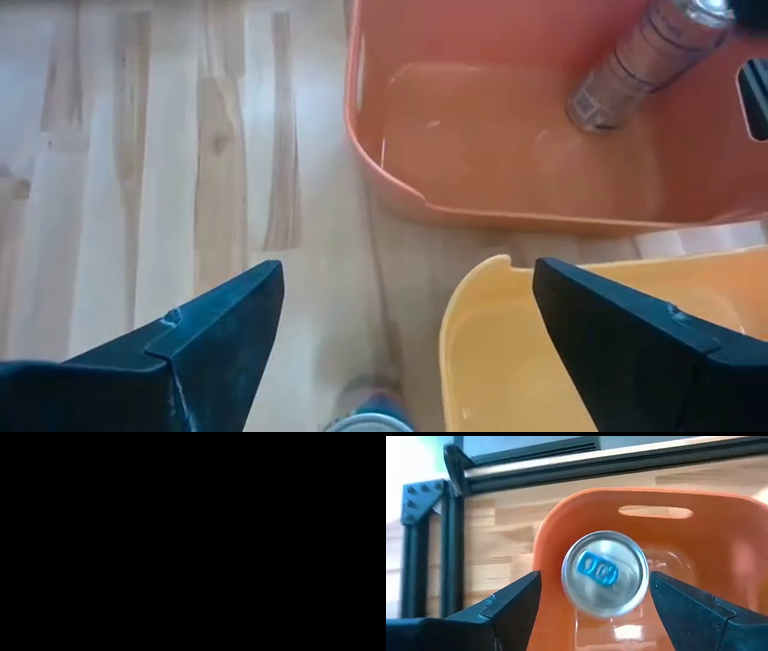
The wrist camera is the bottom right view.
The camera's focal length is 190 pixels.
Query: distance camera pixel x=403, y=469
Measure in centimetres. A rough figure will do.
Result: Looks like 31 cm.
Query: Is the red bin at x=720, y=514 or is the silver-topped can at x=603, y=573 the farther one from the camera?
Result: Probably the red bin.
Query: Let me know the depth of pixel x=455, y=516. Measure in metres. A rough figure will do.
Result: It's roughly 0.26 m from the lens.
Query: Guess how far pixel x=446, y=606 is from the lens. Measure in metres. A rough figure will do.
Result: Roughly 0.25 m.
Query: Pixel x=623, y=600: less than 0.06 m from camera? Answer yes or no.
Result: No.
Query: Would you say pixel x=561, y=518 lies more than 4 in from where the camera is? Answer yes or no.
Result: Yes.
